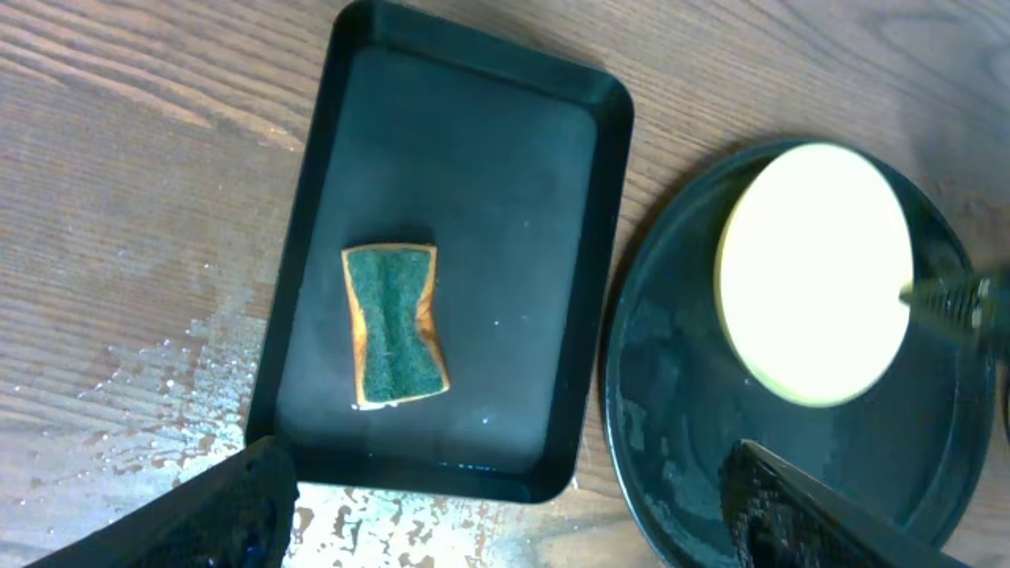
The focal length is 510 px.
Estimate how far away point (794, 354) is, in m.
0.389
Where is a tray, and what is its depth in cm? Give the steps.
Position in the image: (471, 134)
Edge pixels: (401, 488), (497, 40)
Span in pixels = √((497 - 401)² + (488 - 40)²) = 458 px
Real span ≈ 27.6 cm
Depth = focal length · real span / span in pixels = 510 · 27.6 / 458 = 30.7 cm
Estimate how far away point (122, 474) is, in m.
0.282
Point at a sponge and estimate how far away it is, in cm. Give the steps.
Position in the image: (401, 376)
Edge pixels: (388, 245), (403, 402)
Span in pixels = √((403 - 388)² + (402 - 245)²) = 158 px
Real span ≈ 9.0 cm
Depth = focal length · real span / span in pixels = 510 · 9.0 / 158 = 29.1 cm
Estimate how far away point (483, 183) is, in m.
0.339
